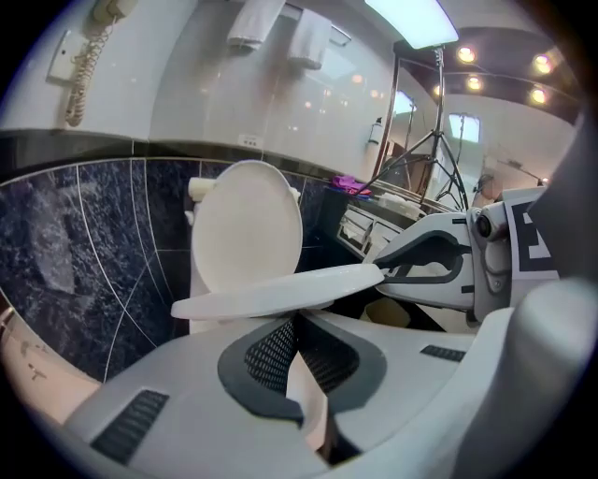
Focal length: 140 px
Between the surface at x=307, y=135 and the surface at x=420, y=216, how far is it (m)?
Approx. 0.715 m
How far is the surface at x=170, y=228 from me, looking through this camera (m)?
Approx. 0.495 m
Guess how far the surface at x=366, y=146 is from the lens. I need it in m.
Approx. 0.702 m
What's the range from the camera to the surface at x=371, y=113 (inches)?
Approx. 23.8 in
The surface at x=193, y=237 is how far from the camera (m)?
Approx. 0.344 m
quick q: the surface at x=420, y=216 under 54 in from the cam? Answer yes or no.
Yes
